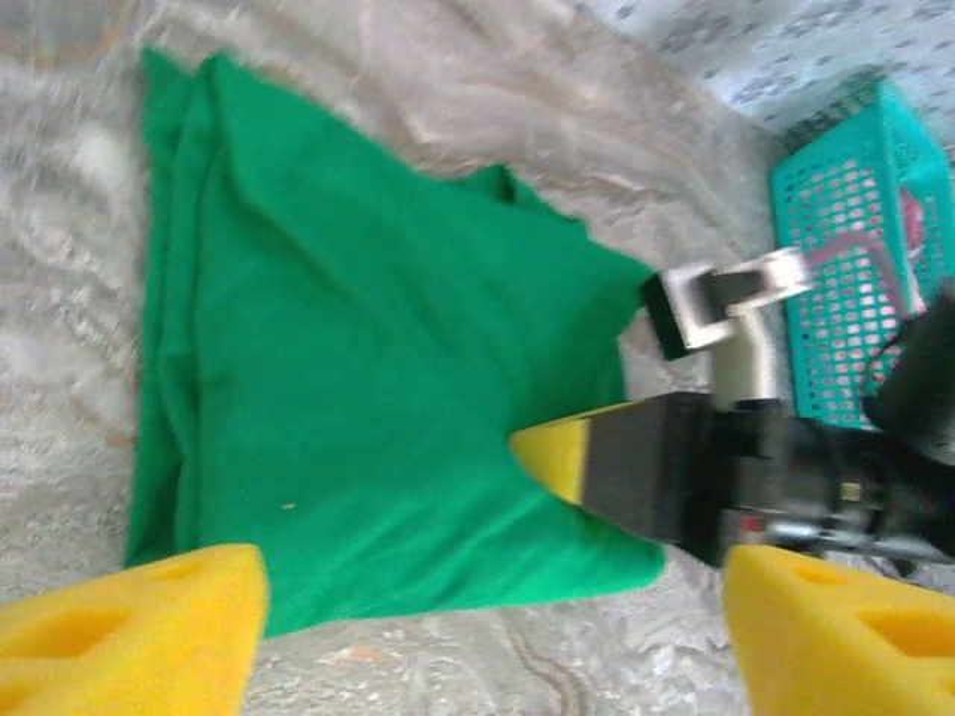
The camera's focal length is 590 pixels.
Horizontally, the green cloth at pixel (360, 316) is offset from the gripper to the left.
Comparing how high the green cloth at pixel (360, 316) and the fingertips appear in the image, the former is higher.
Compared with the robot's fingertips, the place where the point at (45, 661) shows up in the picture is lower.
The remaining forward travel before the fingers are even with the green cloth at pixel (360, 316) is 12.7 cm.
